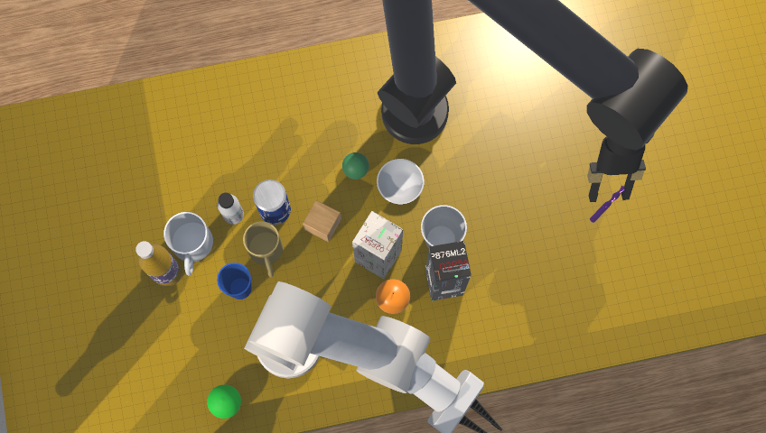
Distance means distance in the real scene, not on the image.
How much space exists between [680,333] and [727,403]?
82.0 cm

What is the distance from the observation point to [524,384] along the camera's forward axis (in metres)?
2.23

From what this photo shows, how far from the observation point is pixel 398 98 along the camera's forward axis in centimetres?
216.7

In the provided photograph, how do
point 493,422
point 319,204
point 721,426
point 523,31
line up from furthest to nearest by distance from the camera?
point 721,426
point 319,204
point 493,422
point 523,31

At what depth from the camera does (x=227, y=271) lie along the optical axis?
222.1 centimetres

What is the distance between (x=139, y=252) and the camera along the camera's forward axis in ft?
6.78

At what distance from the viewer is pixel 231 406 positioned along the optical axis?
7.111 ft

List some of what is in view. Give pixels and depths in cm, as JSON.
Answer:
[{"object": "ball", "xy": [224, 401], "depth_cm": 216.2}, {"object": "box", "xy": [378, 244], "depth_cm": 211.0}]

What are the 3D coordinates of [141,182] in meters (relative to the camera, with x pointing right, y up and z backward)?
(-0.512, 0.072, -2.340)

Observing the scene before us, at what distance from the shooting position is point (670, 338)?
7.406ft

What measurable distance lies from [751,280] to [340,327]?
925 mm

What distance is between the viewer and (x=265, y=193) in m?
2.21

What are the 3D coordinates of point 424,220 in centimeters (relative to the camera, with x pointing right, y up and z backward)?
(8.2, -0.8, -220.9)

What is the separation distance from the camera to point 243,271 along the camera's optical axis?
2233 millimetres

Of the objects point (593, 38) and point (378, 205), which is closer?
point (593, 38)

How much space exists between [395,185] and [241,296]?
1.314 ft

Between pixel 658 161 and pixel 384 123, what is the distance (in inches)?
23.21

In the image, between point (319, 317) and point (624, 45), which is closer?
point (319, 317)
